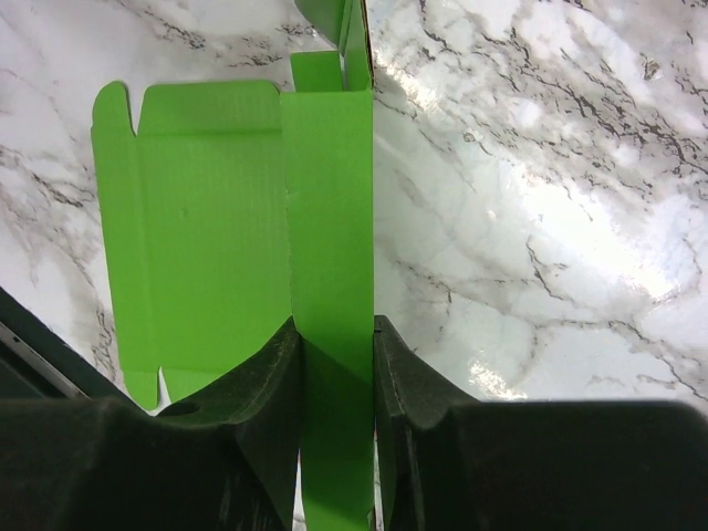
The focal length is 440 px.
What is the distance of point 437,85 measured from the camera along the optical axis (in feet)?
0.578

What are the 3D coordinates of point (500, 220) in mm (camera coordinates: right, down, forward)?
(61, -20, 183)

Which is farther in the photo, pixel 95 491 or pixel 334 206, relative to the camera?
pixel 334 206

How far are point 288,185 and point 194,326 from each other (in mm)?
132

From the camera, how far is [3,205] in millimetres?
224

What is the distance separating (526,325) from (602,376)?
1.58 inches

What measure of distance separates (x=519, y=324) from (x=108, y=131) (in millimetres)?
210

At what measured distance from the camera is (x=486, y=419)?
3.4cm

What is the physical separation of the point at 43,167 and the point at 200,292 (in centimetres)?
10.2

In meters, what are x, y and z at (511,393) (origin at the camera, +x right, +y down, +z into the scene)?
(0.070, 0.057, 0.197)

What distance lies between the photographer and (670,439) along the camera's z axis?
0.032 m

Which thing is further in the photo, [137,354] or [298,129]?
[137,354]

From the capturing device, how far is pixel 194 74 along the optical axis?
0.632 ft

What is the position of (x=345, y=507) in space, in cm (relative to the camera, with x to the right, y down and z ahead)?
(-0.4, 7.7, 13.8)

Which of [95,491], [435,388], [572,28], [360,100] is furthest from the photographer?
[572,28]

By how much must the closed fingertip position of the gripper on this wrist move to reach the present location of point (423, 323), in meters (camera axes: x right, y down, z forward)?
(0.036, 0.006, 0.049)

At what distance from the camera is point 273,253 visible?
0.671ft

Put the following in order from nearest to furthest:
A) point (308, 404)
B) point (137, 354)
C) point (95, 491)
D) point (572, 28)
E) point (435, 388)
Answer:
point (95, 491) → point (435, 388) → point (308, 404) → point (572, 28) → point (137, 354)

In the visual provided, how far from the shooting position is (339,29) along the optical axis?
170 mm

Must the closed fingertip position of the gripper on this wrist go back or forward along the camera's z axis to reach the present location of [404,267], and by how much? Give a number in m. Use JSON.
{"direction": "forward", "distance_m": 0.045}

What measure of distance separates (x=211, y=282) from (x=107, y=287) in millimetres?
59

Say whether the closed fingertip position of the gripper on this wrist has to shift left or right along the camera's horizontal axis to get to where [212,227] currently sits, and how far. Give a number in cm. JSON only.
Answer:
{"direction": "left", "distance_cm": 6.2}

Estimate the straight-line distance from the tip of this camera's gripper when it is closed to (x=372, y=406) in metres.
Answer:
0.031

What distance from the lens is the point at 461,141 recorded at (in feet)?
0.587

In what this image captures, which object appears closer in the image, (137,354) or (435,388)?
(435,388)

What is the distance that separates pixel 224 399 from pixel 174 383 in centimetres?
16.9

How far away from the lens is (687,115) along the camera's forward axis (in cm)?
16.3
